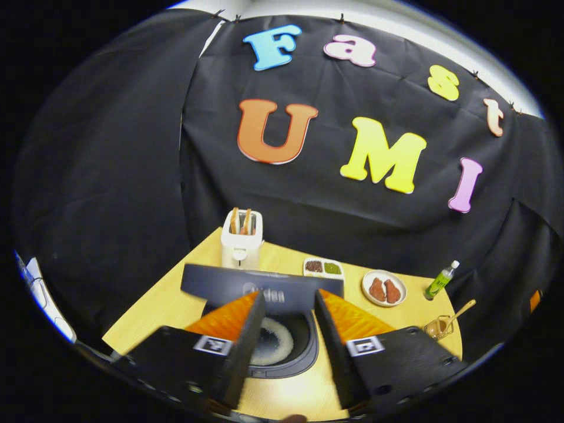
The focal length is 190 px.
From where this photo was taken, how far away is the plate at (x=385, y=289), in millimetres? The camera is 538 millimetres from the plate at (x=385, y=289).
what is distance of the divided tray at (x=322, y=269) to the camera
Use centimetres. The divided tray at (x=322, y=269) sits about 62.3 centimetres away.
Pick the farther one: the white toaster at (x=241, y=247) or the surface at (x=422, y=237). The surface at (x=422, y=237) is the farther one.
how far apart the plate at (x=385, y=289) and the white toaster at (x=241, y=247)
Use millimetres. That's roughly 516 millimetres.
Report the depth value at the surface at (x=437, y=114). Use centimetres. Approximately 47.4 centimetres.
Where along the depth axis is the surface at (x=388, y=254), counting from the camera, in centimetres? 76.5 centimetres.
